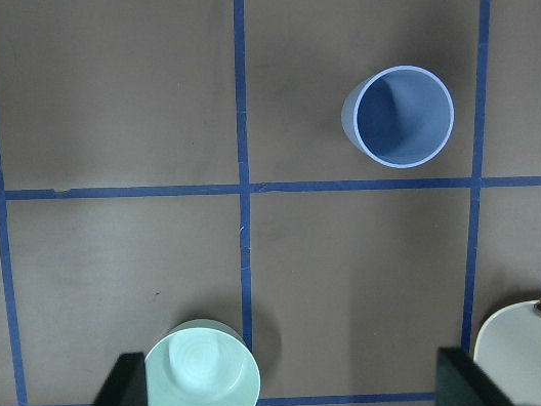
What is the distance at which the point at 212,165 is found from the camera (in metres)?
0.475

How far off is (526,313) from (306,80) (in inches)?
13.23

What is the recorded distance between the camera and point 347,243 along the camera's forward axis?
500 mm

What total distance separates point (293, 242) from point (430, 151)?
173mm

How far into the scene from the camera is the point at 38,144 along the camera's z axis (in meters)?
0.460

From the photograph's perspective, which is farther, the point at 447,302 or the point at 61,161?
the point at 447,302

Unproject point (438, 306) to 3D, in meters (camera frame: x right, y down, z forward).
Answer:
(0.179, 0.110, 0.519)

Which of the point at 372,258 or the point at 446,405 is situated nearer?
the point at 446,405

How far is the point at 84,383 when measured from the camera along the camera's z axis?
514 mm

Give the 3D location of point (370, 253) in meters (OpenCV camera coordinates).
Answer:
(0.104, 0.053, 0.503)

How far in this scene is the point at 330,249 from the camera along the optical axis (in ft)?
1.640

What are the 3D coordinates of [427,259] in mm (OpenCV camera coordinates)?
(165, 59, 508)

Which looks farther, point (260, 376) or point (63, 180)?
point (260, 376)

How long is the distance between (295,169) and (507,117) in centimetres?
21.8

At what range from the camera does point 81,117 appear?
457 mm

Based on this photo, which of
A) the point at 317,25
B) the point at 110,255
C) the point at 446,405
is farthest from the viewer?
the point at 110,255

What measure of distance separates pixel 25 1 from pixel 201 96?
0.186 m

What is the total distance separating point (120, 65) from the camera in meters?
0.450

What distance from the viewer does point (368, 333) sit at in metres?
0.521

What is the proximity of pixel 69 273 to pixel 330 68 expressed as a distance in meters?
0.337

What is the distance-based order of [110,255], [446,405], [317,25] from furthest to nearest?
[110,255]
[317,25]
[446,405]

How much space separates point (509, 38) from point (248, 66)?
0.840 feet

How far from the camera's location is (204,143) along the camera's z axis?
0.470 m
